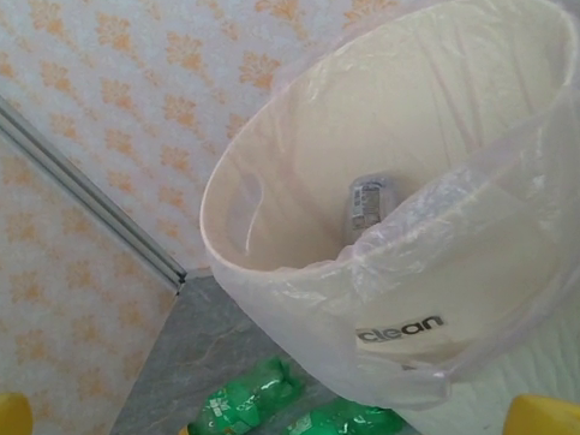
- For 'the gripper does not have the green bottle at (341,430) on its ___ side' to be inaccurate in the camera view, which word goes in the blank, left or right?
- right
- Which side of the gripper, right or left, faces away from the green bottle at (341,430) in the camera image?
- left
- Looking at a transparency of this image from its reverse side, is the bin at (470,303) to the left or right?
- left
